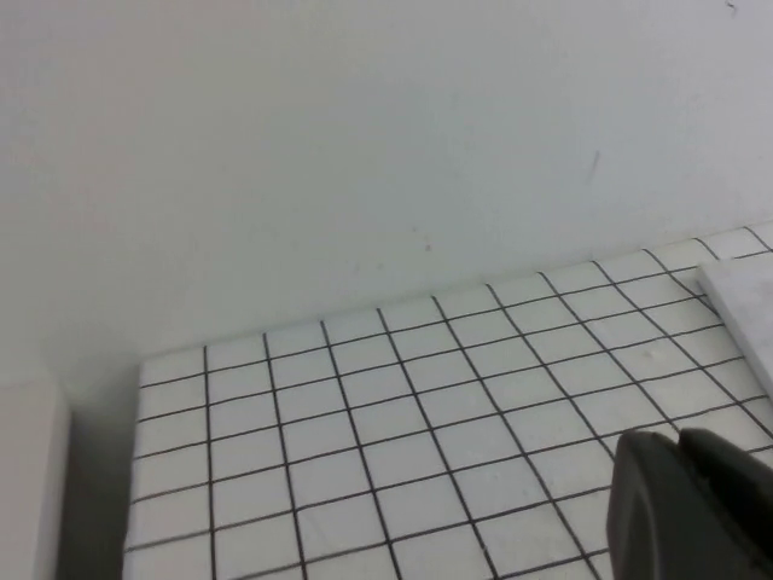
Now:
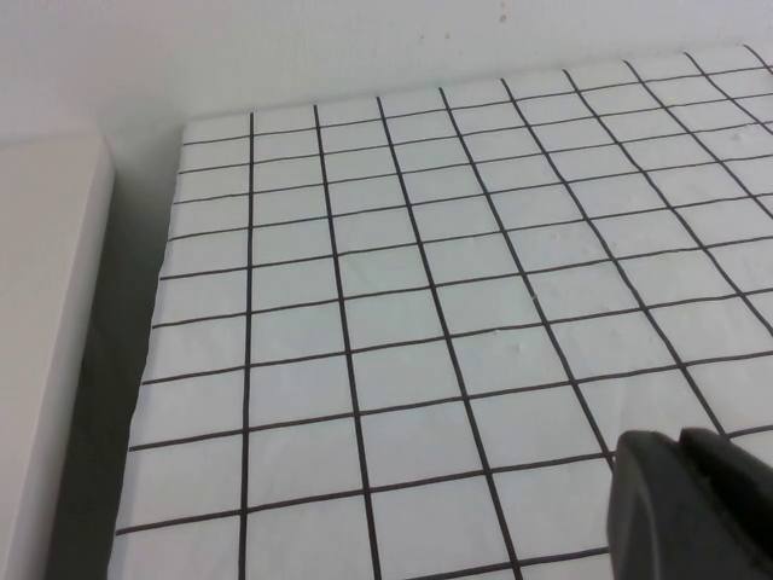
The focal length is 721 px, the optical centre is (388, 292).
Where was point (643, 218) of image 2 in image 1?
[573, 449]
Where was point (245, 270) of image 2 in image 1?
[207, 535]
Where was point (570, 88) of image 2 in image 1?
[496, 304]
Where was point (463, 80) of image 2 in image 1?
[398, 300]
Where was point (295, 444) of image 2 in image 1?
out of view
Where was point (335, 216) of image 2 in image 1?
[291, 464]
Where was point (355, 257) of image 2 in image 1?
[313, 513]
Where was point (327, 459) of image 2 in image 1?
out of view
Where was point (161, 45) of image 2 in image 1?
[116, 298]
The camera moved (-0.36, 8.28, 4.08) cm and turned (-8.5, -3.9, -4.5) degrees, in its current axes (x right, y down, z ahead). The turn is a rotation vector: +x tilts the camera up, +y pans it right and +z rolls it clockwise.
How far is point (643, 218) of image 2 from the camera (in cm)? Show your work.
In image 1: (573, 449)
Lens distortion: small
With the camera's turn undone = (573, 449) rotated by (8.5, 3.9, 4.5) degrees = (613, 357)
Shift in y = 357 - 218 = 139 px
Pixels from centre = 357 - 292 = 65 px
Depth = (focal length * move down - pixels from centre * move ahead) / shift = (721 * 8.28 - 65 * 4.08) / 139 = (5969.88 - 265.2) / 139 = 5704.68 / 139 = 41.0 cm
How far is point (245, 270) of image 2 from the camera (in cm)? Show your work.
In image 1: (207, 535)
Lens distortion: small
With the camera's turn undone = (207, 535) rotated by (8.5, 3.9, 4.5) degrees = (250, 406)
Shift in y = 406 - 270 = 136 px
Pixels from centre = 406 - 292 = 114 px
Depth = (focal length * move down - pixels from centre * move ahead) / shift = (721 * 8.28 - 114 * 4.08) / 136 = (5969.88 - 465.12) / 136 = 5504.76 / 136 = 40.5 cm
